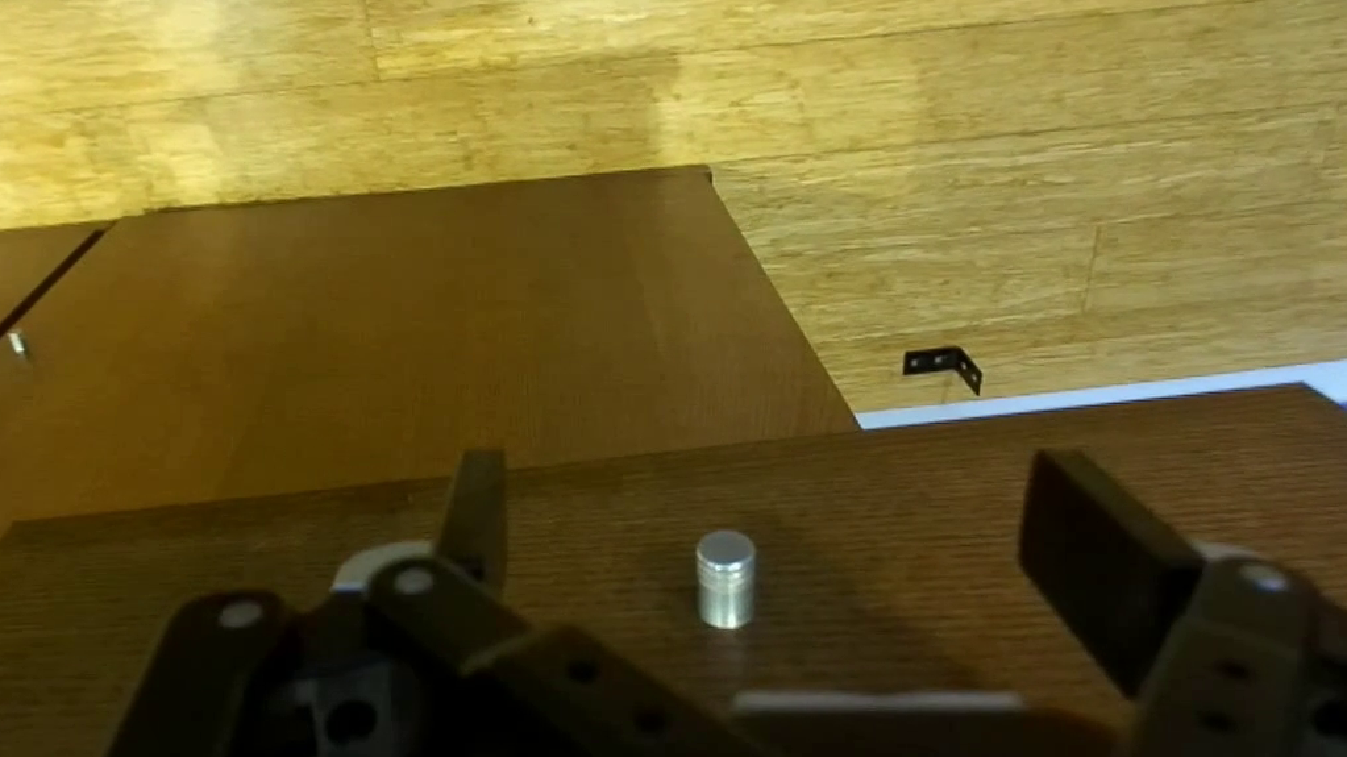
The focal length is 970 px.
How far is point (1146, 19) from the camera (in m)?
1.230
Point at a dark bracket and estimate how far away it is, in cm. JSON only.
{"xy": [946, 358], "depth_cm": 146.3}
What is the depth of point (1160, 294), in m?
1.453
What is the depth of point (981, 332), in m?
1.454
